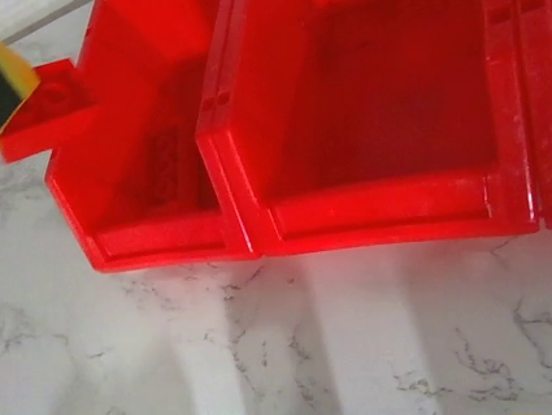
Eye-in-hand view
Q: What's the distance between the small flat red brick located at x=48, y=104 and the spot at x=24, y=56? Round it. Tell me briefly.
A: 17 in
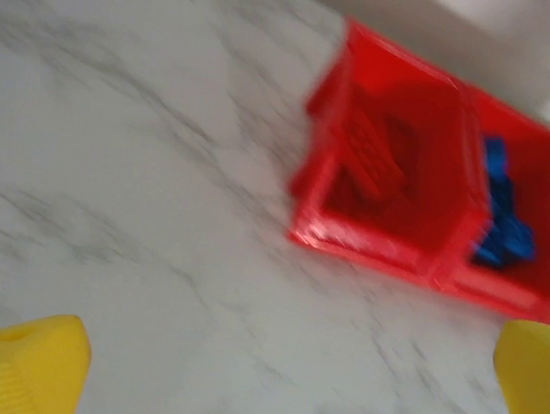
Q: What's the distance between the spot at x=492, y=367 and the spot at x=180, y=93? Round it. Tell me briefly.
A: 13 in
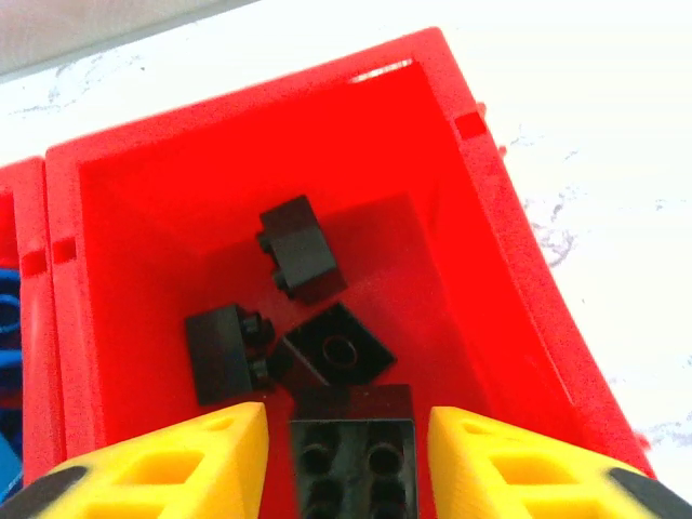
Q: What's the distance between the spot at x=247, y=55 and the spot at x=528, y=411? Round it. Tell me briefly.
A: 8 in
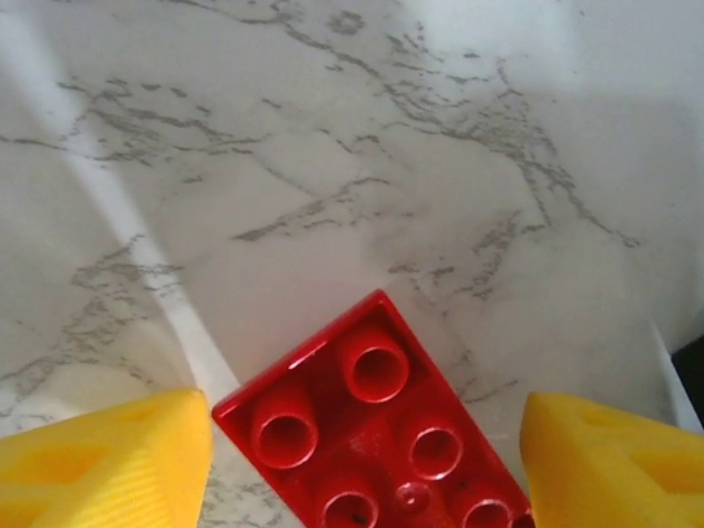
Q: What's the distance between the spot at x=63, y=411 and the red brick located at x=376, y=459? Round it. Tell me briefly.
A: 2 in
